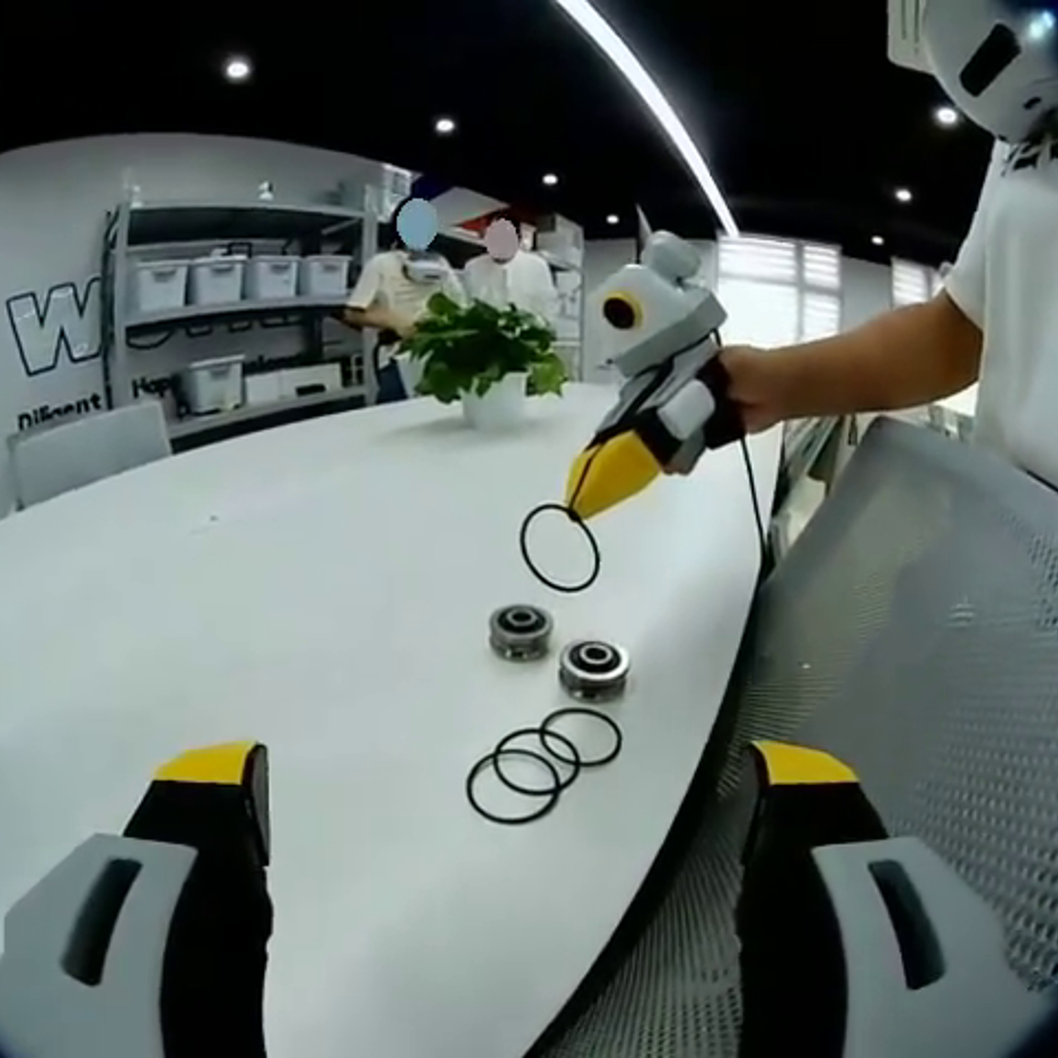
will need to grip one of the wheels, how wide is it
(a) 4cm
(b) 2cm
(c) 1cm
(a) 4cm
Camera-wise, the potted plant or the wheels, which is closer?
(a) the wheels
(b) the potted plant
(a) the wheels
